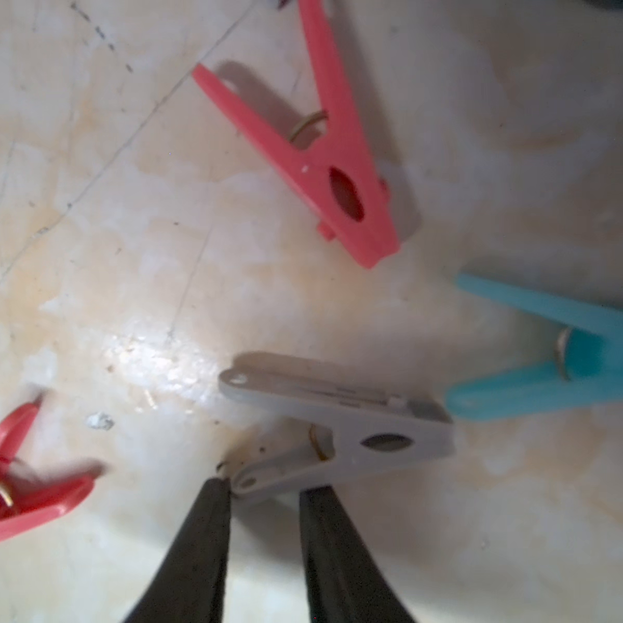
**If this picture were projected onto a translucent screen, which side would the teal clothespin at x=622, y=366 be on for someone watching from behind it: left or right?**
Left.

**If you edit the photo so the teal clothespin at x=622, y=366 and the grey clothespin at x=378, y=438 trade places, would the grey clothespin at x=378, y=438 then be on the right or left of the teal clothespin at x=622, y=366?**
Right.

